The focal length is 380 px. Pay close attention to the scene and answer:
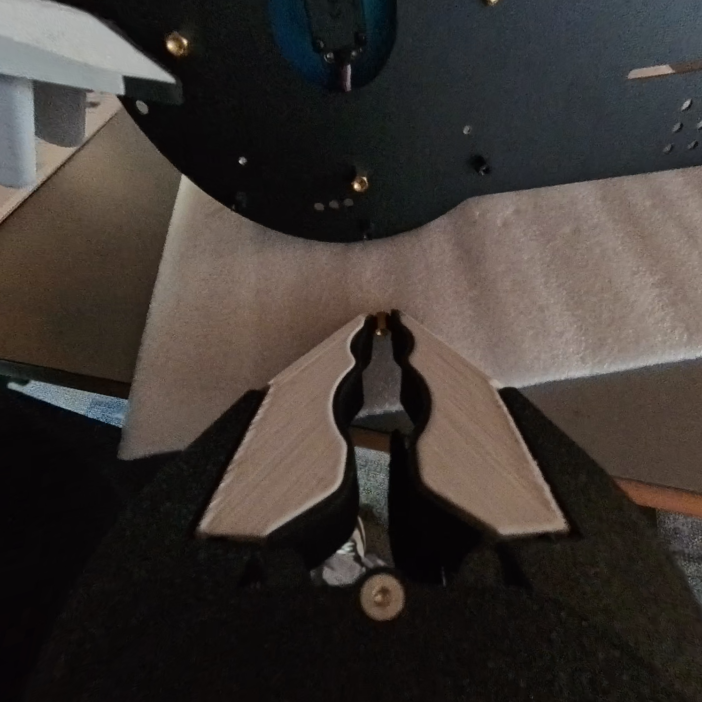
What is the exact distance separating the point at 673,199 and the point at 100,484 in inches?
9.96

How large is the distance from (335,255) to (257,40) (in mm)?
79

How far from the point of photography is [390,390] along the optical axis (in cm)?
13.7

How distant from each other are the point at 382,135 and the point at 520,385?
110mm

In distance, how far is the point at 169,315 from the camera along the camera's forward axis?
18.5cm

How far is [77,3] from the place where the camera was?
0.12 metres

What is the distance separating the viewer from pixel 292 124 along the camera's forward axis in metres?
0.15

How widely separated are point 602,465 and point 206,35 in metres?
0.19

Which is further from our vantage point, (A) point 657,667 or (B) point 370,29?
(B) point 370,29

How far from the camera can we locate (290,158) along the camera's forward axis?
155mm

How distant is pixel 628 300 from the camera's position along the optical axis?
0.426ft

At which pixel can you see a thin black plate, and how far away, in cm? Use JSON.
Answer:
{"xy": [521, 50], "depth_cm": 12.8}

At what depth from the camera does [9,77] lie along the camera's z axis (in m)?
0.12

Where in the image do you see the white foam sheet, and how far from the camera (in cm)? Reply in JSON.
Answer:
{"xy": [570, 275], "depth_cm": 14.1}

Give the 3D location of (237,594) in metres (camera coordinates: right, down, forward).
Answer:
(-0.015, 0.033, 0.053)

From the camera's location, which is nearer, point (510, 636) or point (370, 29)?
point (510, 636)

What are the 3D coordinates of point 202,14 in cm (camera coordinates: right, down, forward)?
(-4.5, -10.5, 12.5)

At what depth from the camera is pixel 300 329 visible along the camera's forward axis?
162mm

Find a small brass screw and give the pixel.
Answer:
[379, 327]
